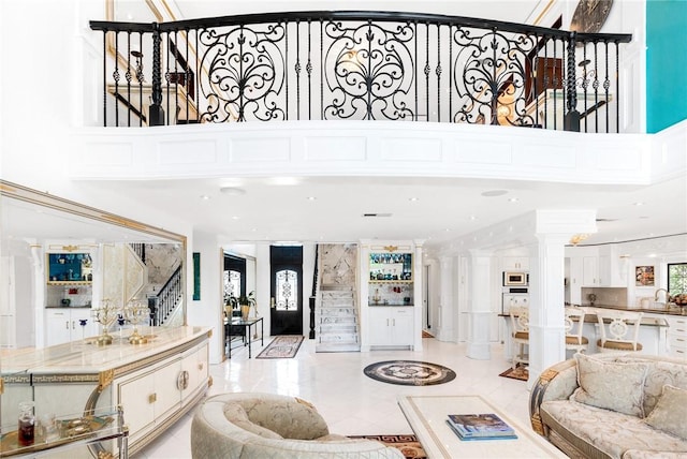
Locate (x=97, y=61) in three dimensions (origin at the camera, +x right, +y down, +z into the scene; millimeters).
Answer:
(-2093, -1428, 3648)

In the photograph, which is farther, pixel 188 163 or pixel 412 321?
pixel 412 321

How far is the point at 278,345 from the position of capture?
1020 centimetres

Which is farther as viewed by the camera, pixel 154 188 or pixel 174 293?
pixel 174 293

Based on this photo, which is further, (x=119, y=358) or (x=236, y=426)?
(x=119, y=358)

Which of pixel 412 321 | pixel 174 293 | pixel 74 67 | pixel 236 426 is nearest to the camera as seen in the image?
pixel 236 426

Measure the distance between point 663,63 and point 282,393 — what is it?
5.65 metres

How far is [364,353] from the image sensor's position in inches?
360

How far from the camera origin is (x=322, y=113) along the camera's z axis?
3285 millimetres

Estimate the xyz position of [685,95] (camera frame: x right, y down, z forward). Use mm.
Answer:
(2558, -1000, 3213)

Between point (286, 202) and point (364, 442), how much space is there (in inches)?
113

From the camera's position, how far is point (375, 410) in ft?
17.3

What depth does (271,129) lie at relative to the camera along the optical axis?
317 centimetres

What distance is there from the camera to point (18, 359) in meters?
2.83

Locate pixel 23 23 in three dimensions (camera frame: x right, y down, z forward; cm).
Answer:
(-211, -136, 283)

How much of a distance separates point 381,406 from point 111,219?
12.4 ft

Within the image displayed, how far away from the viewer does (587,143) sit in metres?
3.44

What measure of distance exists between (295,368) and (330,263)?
19.0 ft

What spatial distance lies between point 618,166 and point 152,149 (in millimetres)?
3708

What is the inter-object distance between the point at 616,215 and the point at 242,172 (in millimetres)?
5106

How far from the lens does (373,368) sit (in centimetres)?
766

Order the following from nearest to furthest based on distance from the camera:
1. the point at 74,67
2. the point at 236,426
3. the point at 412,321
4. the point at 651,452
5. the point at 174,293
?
the point at 236,426
the point at 651,452
the point at 74,67
the point at 174,293
the point at 412,321

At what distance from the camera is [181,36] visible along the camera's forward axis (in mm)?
6191
